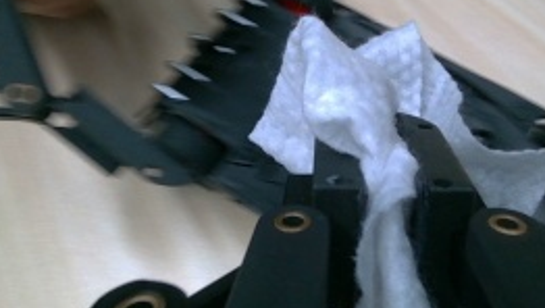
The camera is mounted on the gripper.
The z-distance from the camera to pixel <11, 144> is 19 cm.
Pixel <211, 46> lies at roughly 14 cm from the camera.
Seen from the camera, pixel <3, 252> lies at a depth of 17 cm.
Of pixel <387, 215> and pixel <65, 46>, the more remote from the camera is pixel <65, 46>.
